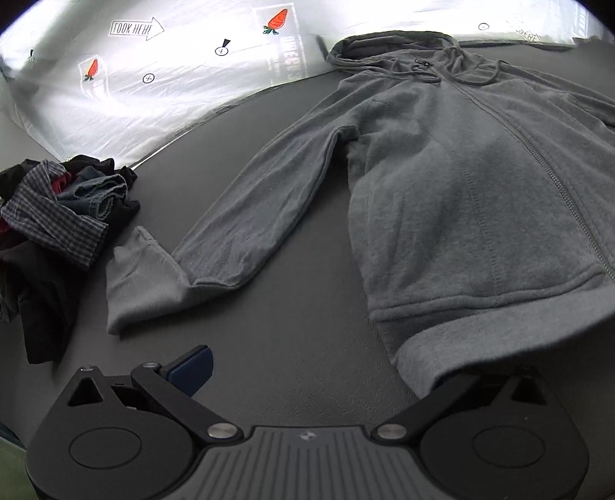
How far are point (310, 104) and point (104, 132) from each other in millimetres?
608

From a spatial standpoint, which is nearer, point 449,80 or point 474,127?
point 474,127

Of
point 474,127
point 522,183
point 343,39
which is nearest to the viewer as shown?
point 522,183

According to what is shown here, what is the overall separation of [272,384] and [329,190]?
17.6cm

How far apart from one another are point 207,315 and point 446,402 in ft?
0.659

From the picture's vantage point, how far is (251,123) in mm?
453

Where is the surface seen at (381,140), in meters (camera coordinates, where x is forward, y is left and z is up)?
(0.246, -0.071, 0.133)

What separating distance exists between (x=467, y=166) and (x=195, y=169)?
1.368 feet

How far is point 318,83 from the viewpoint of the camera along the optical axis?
1.542 ft

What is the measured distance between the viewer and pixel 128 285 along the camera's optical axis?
0.299 m

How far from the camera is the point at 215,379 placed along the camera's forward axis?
0.630 feet

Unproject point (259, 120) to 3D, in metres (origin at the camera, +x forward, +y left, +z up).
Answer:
(0.448, 0.083, 0.281)

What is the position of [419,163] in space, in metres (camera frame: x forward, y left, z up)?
(0.184, -0.081, 0.084)

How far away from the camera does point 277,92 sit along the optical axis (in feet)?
1.712

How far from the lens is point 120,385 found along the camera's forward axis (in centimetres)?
7.9

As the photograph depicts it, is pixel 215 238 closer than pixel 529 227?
No

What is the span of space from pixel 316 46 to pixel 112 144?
1.977ft

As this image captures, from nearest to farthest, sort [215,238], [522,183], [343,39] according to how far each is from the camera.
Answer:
[522,183], [215,238], [343,39]

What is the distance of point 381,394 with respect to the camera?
0.482 feet

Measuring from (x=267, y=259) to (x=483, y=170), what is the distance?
18.4cm

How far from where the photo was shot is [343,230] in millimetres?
224

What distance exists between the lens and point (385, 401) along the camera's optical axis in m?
0.144
